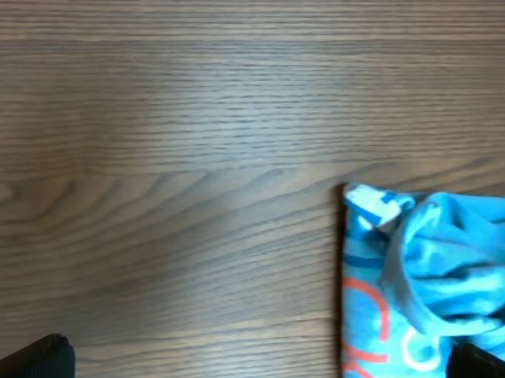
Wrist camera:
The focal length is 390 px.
Prompt: What lateral offset separates the cloth at (456,273) from the gripper's fingertips?
Response: 14 cm to the right

Prompt: camera to the cloth at (456,273) distance pls
Response: about 28 cm

